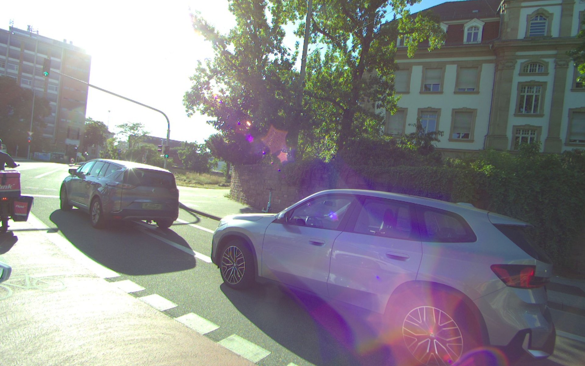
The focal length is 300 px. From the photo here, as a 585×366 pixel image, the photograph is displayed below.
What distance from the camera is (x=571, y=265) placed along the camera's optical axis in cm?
746

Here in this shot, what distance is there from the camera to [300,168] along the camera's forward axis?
529 inches

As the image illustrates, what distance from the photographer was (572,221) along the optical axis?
733cm

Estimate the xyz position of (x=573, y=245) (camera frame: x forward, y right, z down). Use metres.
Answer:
(7.36, 6.94, 1.49)

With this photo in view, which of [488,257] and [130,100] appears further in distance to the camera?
[130,100]

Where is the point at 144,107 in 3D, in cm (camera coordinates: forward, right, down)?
(1891, -922, -453)

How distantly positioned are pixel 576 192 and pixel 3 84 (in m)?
109

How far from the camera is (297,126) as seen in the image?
16240 millimetres

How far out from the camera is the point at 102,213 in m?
6.99

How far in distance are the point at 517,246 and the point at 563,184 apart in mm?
6898

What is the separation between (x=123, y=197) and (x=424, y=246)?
258 inches

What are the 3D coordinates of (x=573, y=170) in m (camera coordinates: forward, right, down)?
(8.02, 7.50, -0.33)

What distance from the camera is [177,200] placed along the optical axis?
7.96 meters

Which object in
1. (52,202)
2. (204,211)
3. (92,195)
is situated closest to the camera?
(92,195)

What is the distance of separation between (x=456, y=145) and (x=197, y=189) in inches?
983

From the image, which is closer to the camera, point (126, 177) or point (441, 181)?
point (126, 177)

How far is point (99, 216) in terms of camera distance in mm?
6969

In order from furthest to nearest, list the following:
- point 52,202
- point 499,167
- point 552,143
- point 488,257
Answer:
point 552,143 → point 52,202 → point 499,167 → point 488,257

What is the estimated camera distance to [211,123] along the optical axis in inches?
764

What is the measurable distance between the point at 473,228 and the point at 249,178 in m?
16.0

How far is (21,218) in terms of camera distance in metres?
5.73

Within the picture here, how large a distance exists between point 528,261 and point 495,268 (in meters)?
0.26

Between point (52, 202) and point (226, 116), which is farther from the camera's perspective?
point (226, 116)
